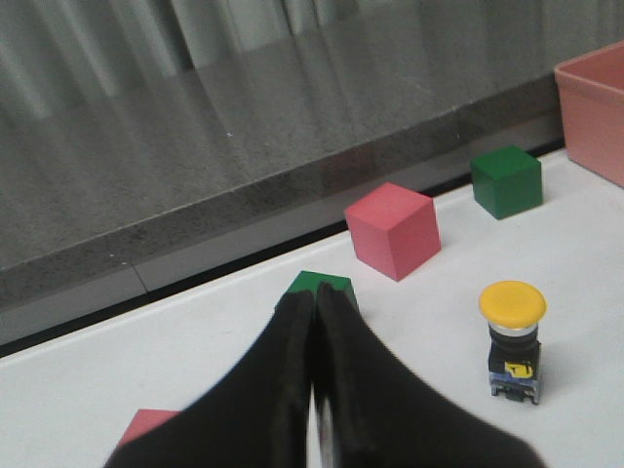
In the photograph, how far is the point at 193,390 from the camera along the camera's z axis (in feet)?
1.307

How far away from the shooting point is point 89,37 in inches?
38.07

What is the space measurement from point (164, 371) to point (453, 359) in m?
0.248

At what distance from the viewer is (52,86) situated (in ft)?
3.315

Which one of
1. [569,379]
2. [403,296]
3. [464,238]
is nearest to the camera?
[569,379]

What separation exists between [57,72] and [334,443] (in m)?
1.132

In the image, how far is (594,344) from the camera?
0.341 metres

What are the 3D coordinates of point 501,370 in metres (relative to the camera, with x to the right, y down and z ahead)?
(0.122, 0.102, 0.310)

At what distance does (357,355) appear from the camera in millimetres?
86

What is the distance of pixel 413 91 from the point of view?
57.9 centimetres

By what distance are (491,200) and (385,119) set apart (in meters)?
0.142

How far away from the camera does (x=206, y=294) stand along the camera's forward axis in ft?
1.656

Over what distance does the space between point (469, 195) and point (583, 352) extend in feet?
0.748

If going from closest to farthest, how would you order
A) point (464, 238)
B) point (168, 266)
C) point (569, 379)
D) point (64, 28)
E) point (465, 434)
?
point (465, 434) < point (569, 379) < point (464, 238) < point (168, 266) < point (64, 28)

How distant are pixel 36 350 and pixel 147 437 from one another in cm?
52.6

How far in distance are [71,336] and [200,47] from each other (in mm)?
708

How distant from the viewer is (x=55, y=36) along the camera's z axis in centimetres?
98.8

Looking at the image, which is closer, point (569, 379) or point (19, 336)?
point (569, 379)

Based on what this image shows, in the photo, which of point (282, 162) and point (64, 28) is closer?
point (282, 162)

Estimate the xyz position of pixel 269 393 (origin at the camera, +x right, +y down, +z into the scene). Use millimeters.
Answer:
(-7, 27, 73)

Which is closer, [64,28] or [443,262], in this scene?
[443,262]

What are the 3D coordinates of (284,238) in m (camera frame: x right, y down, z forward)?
(-0.032, 0.029, 0.528)

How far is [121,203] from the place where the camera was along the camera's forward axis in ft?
1.700
